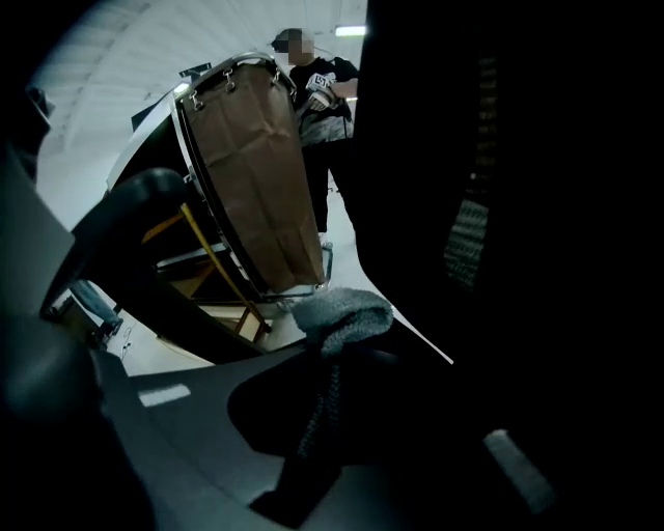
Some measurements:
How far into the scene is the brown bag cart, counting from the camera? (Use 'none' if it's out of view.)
44.0 cm
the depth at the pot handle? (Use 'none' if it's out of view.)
none
